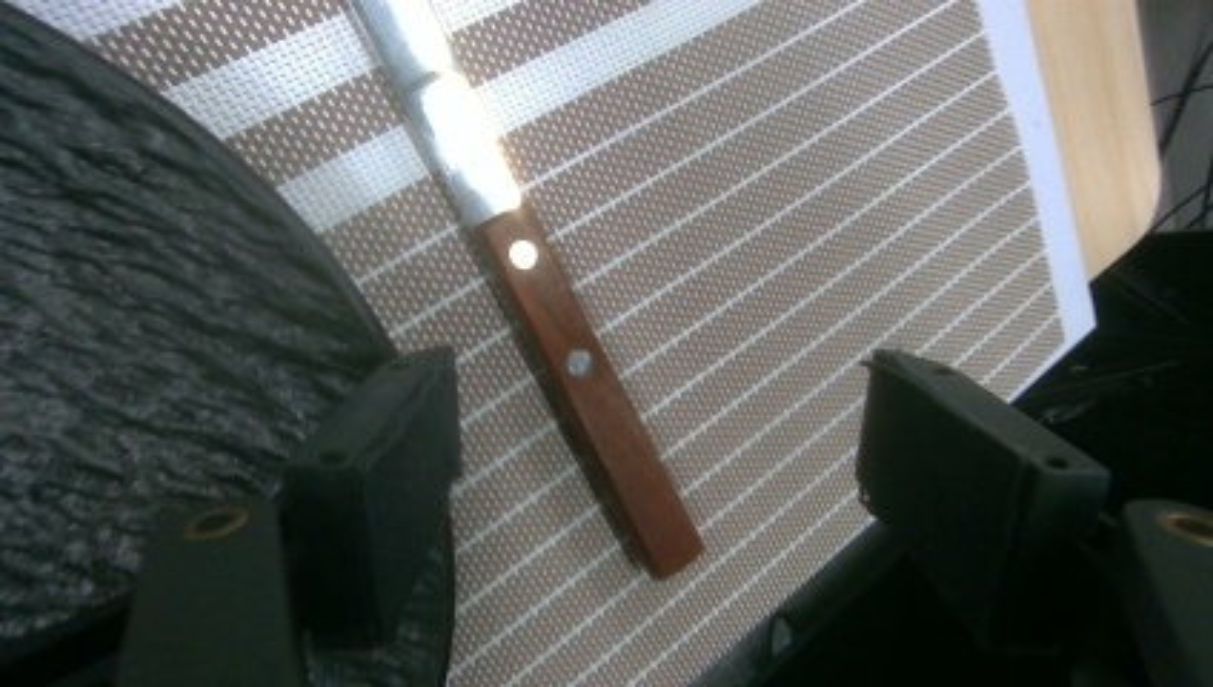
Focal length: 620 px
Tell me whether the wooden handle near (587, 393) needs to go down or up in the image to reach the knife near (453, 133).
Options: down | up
up
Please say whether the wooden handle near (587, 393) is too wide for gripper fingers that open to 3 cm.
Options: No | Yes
No
